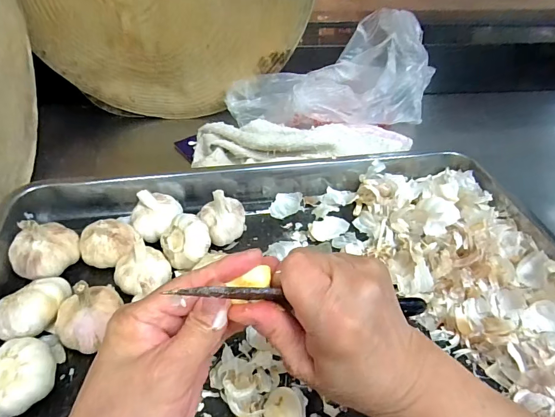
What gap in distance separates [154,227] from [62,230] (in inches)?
3.65

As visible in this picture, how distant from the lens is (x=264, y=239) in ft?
1.484

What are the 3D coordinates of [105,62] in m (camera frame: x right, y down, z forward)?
(-0.263, -0.223, 0.571)

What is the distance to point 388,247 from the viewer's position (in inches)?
16.87

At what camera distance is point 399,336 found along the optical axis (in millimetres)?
212

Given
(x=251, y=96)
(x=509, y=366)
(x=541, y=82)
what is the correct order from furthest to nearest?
(x=541, y=82), (x=251, y=96), (x=509, y=366)

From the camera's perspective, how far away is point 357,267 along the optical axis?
0.210m

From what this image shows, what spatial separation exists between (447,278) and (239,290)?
0.915 ft

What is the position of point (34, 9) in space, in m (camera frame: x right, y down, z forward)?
(-0.329, -0.269, 0.508)

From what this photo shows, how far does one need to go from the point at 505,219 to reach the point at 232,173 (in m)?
0.343

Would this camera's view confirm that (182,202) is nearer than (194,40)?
Yes

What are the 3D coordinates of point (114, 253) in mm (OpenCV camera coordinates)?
(-171, 47, 389)

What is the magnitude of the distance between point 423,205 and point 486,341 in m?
0.168

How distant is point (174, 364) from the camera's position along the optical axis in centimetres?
18.2

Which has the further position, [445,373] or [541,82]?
[541,82]

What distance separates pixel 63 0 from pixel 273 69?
305 millimetres

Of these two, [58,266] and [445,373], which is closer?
[445,373]

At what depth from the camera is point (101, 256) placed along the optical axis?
1.269 ft

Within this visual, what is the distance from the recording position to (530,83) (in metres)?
1.484

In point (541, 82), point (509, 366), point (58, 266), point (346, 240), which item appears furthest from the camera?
point (541, 82)

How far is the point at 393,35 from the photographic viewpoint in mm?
525

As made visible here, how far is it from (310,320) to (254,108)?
0.467m

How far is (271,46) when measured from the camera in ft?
1.908
